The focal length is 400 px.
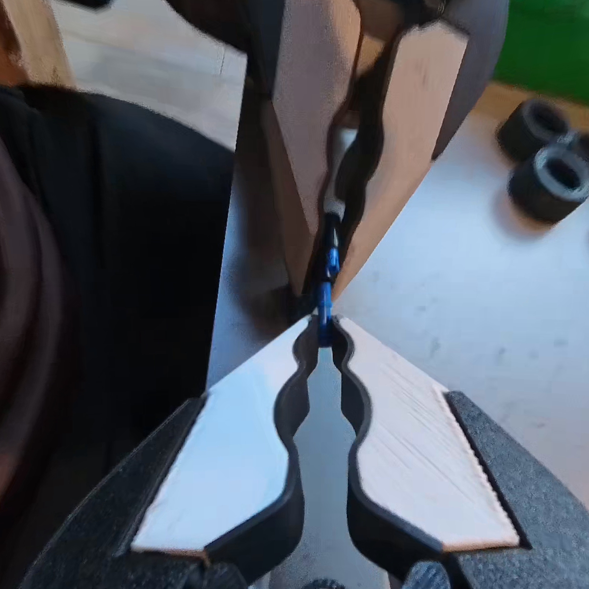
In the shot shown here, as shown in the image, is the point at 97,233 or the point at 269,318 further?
the point at 97,233

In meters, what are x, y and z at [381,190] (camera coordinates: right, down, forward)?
(0.032, -0.035, 0.148)

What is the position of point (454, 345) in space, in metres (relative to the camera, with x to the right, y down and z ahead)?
(0.081, 0.027, 0.190)

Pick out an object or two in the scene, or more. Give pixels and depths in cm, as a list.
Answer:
- blue pin (324,296): 14.5 cm

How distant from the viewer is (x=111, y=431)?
9.44 inches

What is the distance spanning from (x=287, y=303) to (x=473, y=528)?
0.434 feet

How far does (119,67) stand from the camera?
1.252 m

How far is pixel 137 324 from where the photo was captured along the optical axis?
27.9 centimetres

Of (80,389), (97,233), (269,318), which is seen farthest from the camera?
(97,233)

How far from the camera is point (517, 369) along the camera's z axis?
19.1cm

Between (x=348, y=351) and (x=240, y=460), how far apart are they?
0.049 meters

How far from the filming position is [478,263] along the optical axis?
22.3 cm

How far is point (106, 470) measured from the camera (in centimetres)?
22.6

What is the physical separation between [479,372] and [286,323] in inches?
3.88

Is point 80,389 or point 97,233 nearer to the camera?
point 80,389

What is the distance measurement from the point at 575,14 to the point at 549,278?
0.181 metres

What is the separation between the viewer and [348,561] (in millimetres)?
130

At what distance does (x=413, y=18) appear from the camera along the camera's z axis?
0.515 ft
